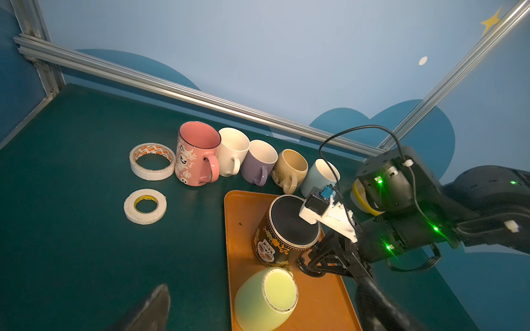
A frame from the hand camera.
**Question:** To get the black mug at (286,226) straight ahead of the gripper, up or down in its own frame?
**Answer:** down

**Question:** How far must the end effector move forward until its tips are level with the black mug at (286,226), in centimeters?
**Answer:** 19.5 cm

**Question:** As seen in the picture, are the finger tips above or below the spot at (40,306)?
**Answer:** above

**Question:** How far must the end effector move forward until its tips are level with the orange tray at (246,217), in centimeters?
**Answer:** 28.7 cm

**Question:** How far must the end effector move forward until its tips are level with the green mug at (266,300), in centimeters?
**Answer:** 8.9 cm

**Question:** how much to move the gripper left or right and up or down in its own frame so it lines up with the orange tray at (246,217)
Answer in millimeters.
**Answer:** left: 35 mm, down: 183 mm

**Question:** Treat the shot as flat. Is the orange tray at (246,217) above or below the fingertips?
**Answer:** above

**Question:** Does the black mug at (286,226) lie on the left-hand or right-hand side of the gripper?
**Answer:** right

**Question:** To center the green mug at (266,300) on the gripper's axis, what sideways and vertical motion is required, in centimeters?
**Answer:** right: 0.7 cm, down: 15.7 cm

